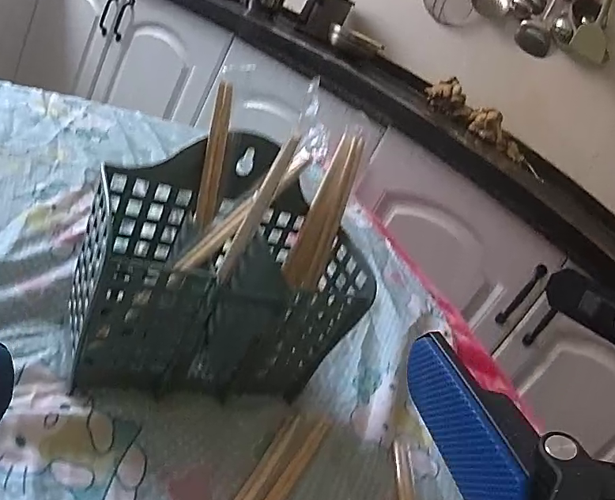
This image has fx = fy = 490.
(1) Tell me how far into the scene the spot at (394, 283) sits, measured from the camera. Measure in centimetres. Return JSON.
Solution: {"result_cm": 60.5}
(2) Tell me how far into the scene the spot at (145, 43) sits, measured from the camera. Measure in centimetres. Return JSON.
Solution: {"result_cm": 107.9}
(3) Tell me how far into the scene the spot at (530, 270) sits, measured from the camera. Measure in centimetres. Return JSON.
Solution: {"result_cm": 76.1}
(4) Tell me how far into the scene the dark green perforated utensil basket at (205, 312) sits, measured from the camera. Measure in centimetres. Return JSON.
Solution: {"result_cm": 26.5}
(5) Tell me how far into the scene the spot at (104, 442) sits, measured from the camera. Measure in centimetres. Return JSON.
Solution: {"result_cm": 24.5}
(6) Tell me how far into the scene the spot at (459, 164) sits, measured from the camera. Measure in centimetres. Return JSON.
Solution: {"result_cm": 77.5}
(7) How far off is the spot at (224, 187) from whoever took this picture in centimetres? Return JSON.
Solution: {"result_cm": 30.4}
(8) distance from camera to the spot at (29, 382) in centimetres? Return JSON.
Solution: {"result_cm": 24.8}
